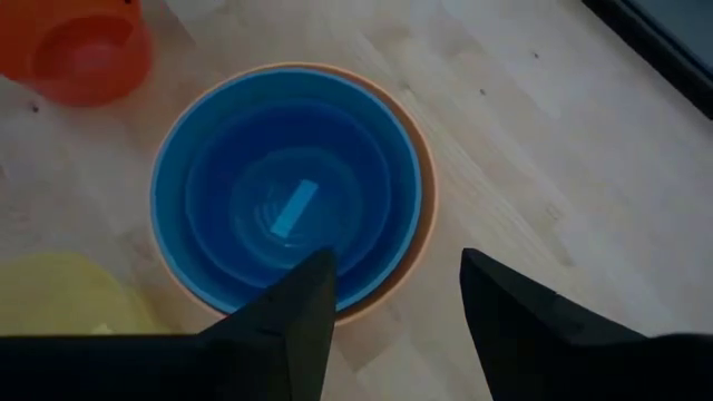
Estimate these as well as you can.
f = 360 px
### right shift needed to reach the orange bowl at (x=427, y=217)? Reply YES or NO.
YES

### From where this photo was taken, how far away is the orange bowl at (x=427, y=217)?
214mm

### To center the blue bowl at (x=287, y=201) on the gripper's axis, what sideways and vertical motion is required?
63mm left; 37mm down

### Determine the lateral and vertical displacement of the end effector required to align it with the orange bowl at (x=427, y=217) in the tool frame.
30mm right; 29mm down

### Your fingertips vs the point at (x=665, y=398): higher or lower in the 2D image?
higher

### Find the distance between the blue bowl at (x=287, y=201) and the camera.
265mm

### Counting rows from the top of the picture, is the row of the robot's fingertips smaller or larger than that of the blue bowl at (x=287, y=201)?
larger

